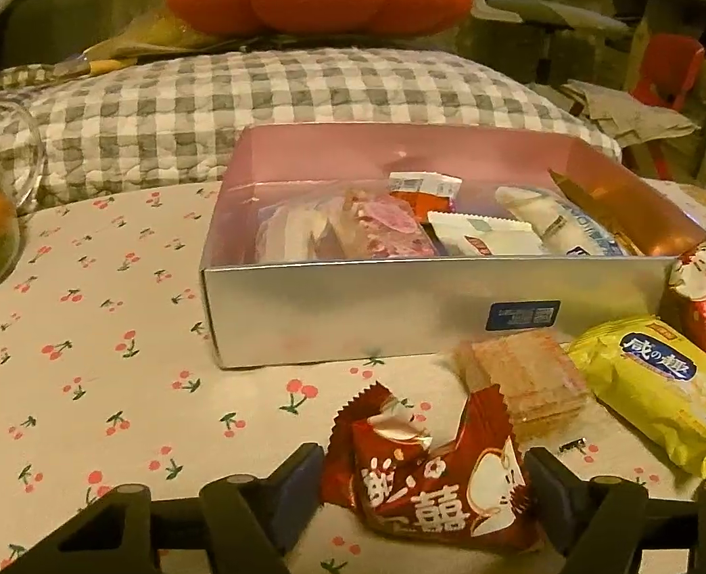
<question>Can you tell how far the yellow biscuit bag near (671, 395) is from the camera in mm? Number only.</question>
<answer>154</answer>
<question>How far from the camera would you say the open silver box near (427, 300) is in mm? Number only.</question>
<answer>193</answer>
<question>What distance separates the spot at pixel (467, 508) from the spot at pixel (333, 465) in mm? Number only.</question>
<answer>42</answer>
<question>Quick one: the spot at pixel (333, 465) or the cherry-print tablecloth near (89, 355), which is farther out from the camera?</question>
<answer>cherry-print tablecloth near (89, 355)</answer>
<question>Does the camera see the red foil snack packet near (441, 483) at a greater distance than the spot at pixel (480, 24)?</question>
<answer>no</answer>
